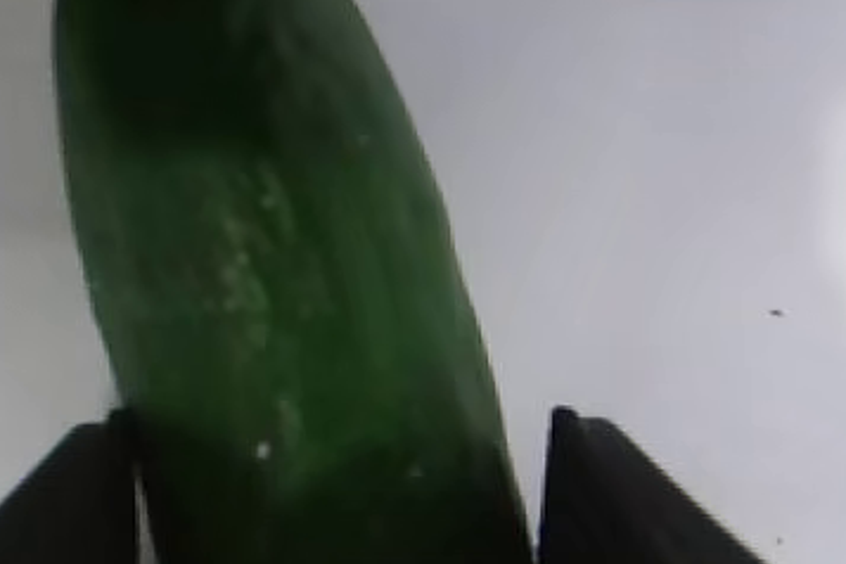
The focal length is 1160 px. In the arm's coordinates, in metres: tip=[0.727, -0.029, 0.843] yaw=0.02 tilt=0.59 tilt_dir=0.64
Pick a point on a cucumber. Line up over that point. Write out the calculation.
Cucumber: pixel (271, 361)
Where the gripper would land: (335, 487)
Gap right in the image ≈ -0.013 m
Gap up in the image ≈ 0.016 m
Image right, in the arm's axes = (cos(yaw), sin(yaw)) = (cos(0.02), sin(0.02)) = (1.000, 0.020)
Image up, in the arm's axes = (-sin(yaw), cos(yaw)) = (-0.020, 1.000)
Move = gap right × image right + gap up × image up = -0.013 × (1.000, 0.020) + 0.016 × (-0.020, 1.000) = (-0.013, 0.016) m
Goal = tip + move = (0.727, -0.029) + (-0.013, 0.016) = (0.714, -0.013) m
Distance to move = √((-0.013)² + 0.016²) = 0.021 m
Lined up before the move (within 0.02 m)? 0.021 ≥ 0.02, so no
